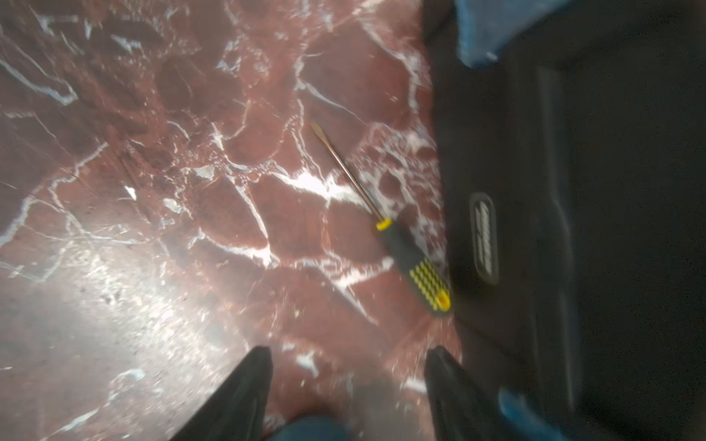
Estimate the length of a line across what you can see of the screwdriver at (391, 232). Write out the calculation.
True size ≈ 18.5 cm
Edges: (315, 122), (447, 313)
Apparent size = √((447 − 315)² + (313 − 122)²) = 232 px
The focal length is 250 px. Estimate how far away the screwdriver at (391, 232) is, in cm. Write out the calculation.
Distance from the camera = focal length × true size / apparent size = 250 × 18.5 / 232 = 19.9 cm
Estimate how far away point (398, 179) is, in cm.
22.4
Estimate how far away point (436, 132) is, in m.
0.227
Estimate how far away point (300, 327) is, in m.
0.206
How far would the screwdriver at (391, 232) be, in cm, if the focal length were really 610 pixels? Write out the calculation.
Distance from the camera = focal length × true size / apparent size = 610 × 18.5 / 232 = 48.6 cm
